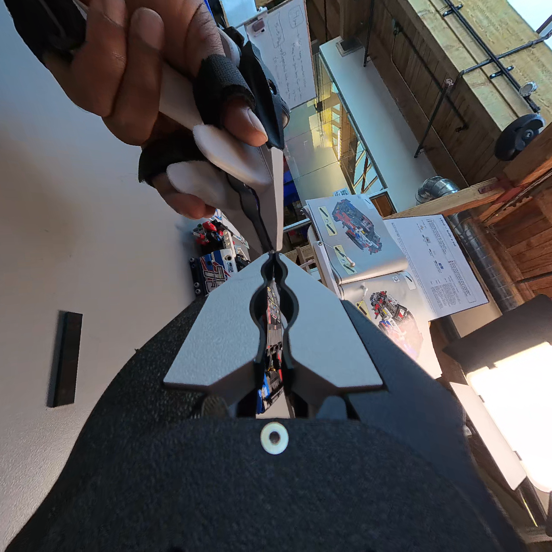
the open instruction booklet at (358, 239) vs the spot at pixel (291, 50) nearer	the open instruction booklet at (358, 239)
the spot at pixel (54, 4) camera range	94 mm
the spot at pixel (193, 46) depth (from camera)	121 mm
